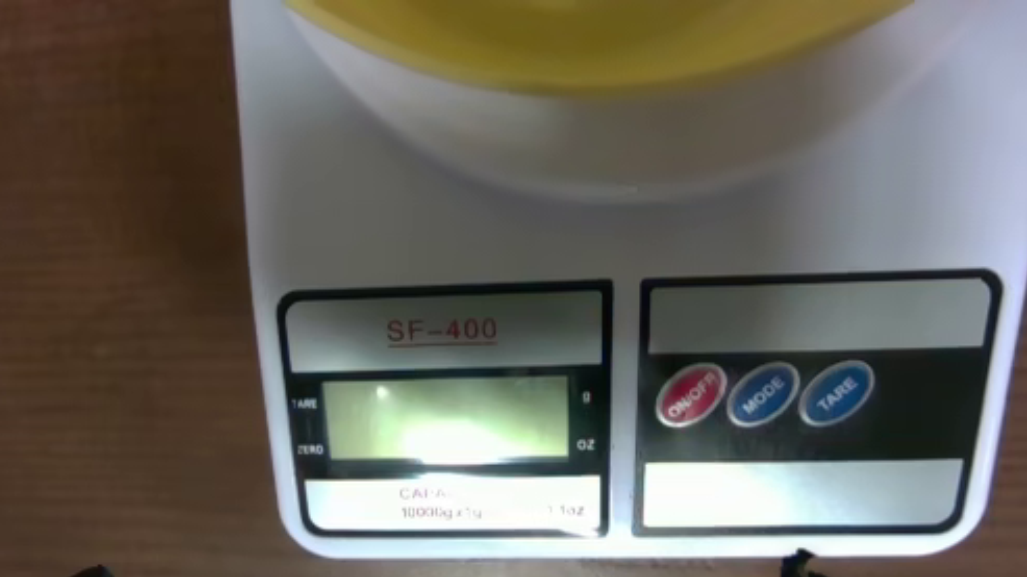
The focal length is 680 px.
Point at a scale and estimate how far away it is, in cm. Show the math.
Position in the image: (690, 375)
Endpoints: (253, 279), (1025, 279)
Apparent span = 1025 - 253 = 772 px
Actual span ≈ 15.1 cm
Distance = focal length × actual span / apparent span = 680 × 15.1 / 772 = 13.3 cm
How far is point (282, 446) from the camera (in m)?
0.15
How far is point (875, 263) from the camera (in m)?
0.13
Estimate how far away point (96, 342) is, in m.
0.17
